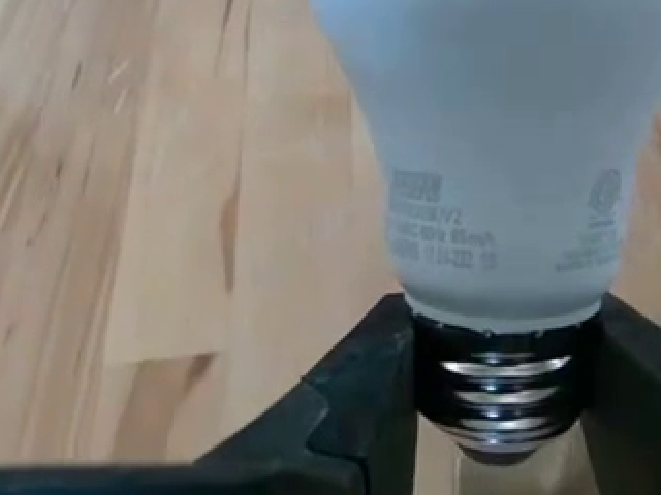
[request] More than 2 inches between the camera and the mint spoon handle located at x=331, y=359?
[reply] I can't spot any mint spoon handle.
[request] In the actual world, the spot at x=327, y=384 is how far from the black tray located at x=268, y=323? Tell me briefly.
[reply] The camera can't see the black tray from here.
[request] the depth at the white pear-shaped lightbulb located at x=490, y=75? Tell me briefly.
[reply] Roughly 2.9 inches.
